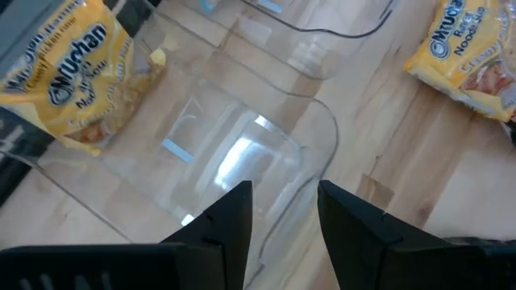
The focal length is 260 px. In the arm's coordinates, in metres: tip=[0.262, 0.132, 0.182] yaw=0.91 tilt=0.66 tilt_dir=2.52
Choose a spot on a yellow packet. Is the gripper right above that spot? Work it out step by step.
Yellow packet: pixel (72, 80)
Where the gripper would land: (275, 216)
Offset right in the image ≈ -0.171 m
Offset up in the image ≈ 0.105 m
Image right, in the arm's axes = (cos(yaw), sin(yaw)) = (cos(0.91), sin(0.91)) = (0.614, 0.790)
Image up, in the arm's axes = (-sin(yaw), cos(yaw)) = (-0.790, 0.614)
Move = offset right · image right + offset up · image up = -0.171 · (0.614, 0.790) + 0.105 · (-0.790, 0.614) = (-0.188, -0.071) m
Goal = tip + move = (0.262, 0.132) + (-0.188, -0.071) = (0.074, 0.061) m
Length of the move = √((-0.188)² + (-0.071)²) = 0.201 m
Lined up (within 0.02 m)? 0.201 ≥ 0.02, so no
